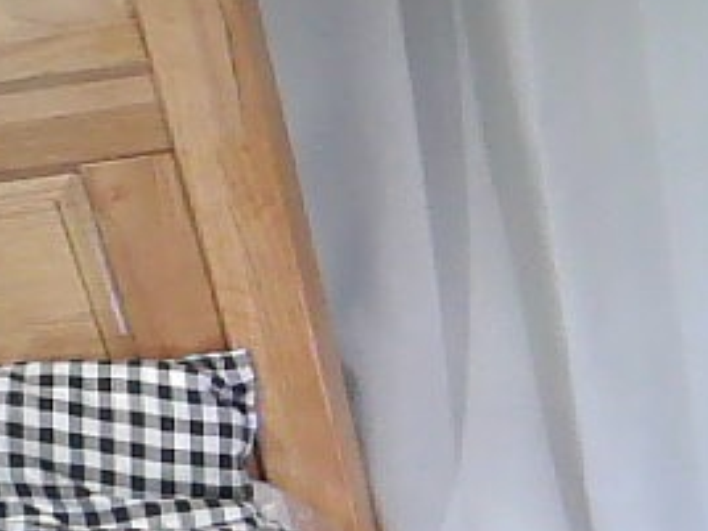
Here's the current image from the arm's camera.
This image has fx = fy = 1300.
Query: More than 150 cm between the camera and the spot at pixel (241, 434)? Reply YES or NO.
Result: NO.
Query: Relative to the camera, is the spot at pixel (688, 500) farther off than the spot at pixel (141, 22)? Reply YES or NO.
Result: YES.
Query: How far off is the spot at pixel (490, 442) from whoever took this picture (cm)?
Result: About 102 cm.
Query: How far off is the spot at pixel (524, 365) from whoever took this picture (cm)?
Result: About 99 cm.
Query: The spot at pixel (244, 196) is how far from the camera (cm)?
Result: About 87 cm.
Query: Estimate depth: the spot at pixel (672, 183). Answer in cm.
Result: About 94 cm.
